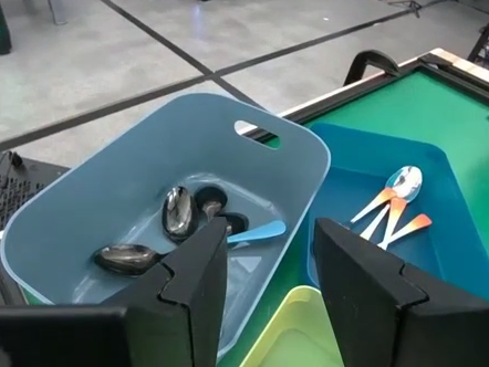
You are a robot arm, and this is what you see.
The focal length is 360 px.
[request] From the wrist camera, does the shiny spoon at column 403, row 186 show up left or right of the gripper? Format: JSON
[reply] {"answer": "right"}
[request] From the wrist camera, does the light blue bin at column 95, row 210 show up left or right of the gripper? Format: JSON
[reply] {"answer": "left"}
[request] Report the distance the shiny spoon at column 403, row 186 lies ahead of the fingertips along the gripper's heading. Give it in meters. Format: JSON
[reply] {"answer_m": 0.339}
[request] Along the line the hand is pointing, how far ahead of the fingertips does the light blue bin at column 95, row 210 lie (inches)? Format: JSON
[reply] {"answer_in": 8.0}
